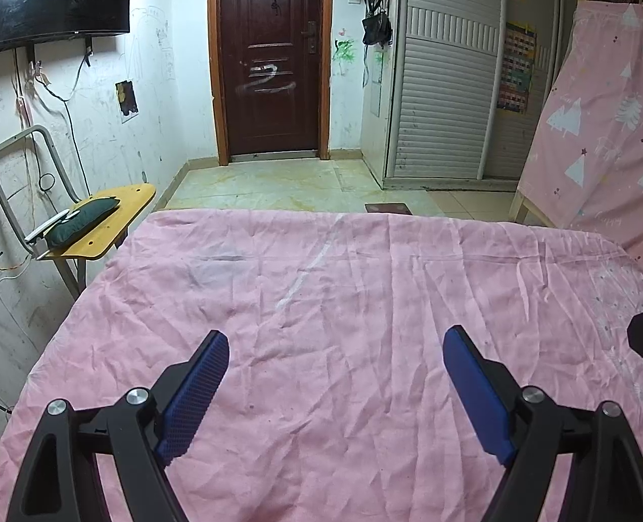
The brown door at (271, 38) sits 189cm from the camera.
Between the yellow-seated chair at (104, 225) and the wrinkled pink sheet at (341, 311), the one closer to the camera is the wrinkled pink sheet.
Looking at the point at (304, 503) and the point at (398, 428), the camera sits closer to the point at (304, 503).
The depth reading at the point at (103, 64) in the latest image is 96cm.
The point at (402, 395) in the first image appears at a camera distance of 16cm.
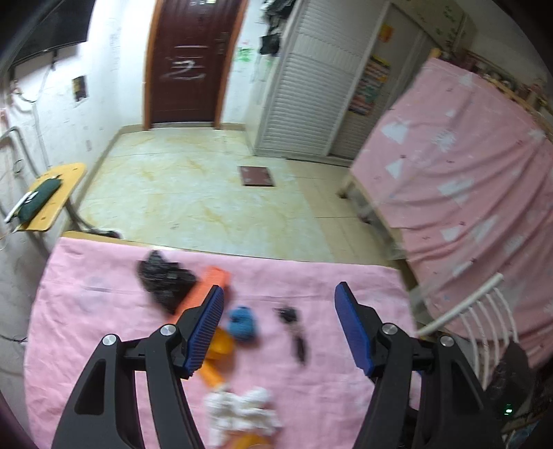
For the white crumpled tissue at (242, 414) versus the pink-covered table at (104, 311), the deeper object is the pink-covered table.
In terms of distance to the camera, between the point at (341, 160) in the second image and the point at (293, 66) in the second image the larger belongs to the point at (341, 160) in the second image.
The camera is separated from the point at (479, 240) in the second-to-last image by 26cm.
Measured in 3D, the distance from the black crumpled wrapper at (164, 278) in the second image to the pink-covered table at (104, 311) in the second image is 10cm.
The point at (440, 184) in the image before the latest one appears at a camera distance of 205cm.
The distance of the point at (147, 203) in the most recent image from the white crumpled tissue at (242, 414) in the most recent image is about 145cm.
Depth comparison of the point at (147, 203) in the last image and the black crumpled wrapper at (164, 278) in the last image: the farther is the point at (147, 203) in the last image.
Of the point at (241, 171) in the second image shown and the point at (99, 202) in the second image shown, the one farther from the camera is the point at (241, 171) in the second image shown.
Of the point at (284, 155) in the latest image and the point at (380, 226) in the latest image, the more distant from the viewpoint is the point at (284, 155) in the latest image.
